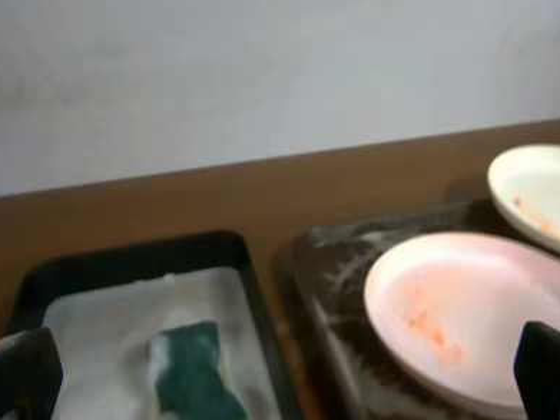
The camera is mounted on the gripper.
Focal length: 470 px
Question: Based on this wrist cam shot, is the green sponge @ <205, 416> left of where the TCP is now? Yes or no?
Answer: Yes

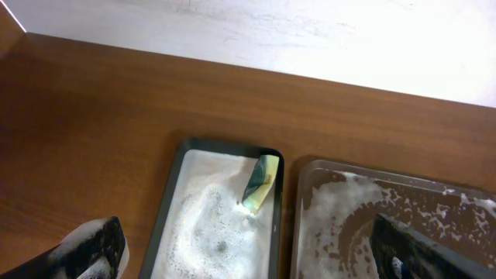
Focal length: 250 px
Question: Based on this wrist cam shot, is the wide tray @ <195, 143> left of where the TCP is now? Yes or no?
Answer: Yes

